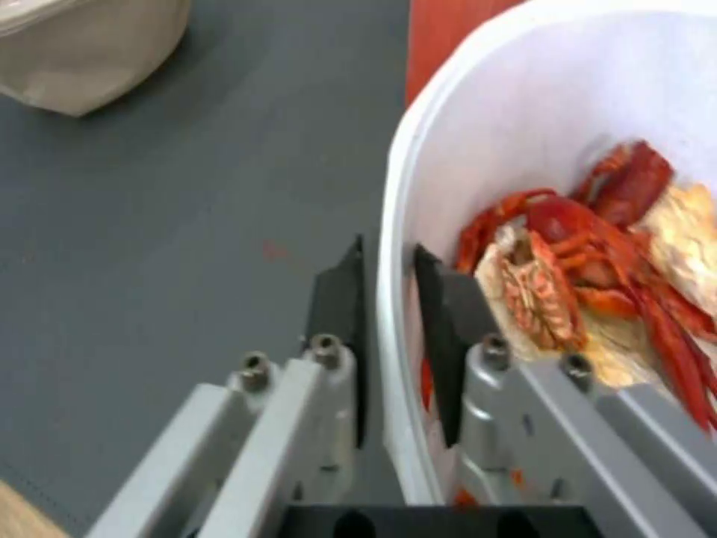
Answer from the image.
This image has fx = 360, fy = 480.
In this picture, how far from the camera is the surface at (x=234, y=305)? I need it in centimeters.
18.8
which one is more distant the surface at (x=476, y=338) or the surface at (x=536, y=184)
surface at (x=536, y=184)
Find the depth of the surface at (x=78, y=507). I need it in centimeters.
14.6
